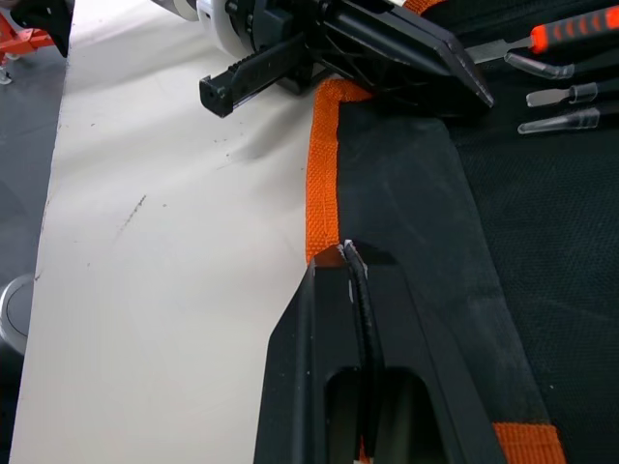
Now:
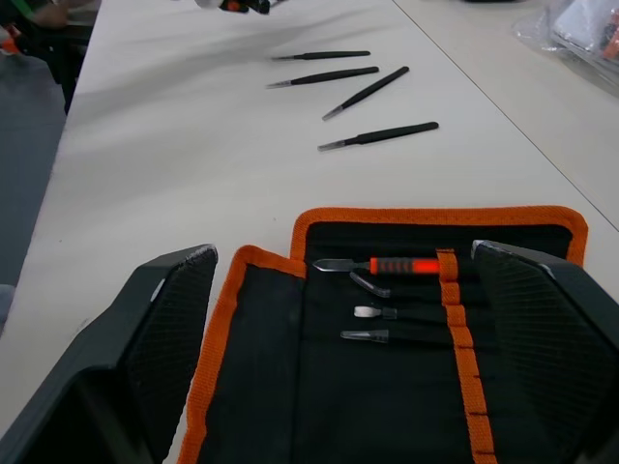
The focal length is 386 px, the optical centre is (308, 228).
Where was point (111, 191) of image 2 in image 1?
[140, 63]
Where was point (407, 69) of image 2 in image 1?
out of view
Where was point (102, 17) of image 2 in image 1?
out of view
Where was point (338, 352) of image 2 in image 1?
[524, 151]
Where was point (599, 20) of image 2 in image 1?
out of view
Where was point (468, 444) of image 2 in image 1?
out of view
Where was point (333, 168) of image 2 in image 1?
out of view
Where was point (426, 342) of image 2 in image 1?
out of view
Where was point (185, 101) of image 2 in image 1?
out of view
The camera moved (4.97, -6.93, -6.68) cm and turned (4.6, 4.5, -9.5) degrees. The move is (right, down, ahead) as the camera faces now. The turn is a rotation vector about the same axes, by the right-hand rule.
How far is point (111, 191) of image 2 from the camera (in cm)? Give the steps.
Same point in image 1: (140, 63)
Lens distortion: small
Without the rotation = (140, 63) rotated by (-4.6, -4.5, 9.5) degrees = (137, 66)
Parallax in y = 66 − 191 = -125 px
Pixels from centre = 66 − 228 = -162 px
Depth = (focal length × move down − pixels from centre × move ahead) / parallax = (386 × (-6.93) − (-162) × (-6.68)) / (-125) = (-2674.98 − 1082.16) / (-125) = -3757.14 / (-125) = 30.1 cm
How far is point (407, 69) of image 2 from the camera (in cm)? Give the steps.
Same point in image 1: out of view, so can't triangulate
Depth ≈ 39.6 cm
